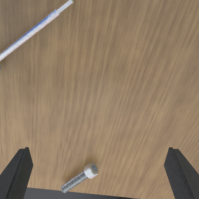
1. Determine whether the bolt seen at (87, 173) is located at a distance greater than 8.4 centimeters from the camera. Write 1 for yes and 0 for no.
1
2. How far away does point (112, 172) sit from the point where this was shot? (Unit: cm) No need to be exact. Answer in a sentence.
Along the camera's viewing axis, point (112, 172) is 20 centimeters out.
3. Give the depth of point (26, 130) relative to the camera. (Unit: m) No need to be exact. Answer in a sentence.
The camera is separated from point (26, 130) by 0.17 meters.
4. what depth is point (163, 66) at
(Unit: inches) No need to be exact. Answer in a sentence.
In this image, the depth of point (163, 66) is roughly 5 inches.
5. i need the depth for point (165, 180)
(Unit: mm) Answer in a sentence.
The depth of point (165, 180) is 211 millimeters.
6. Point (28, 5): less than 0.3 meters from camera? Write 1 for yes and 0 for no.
1
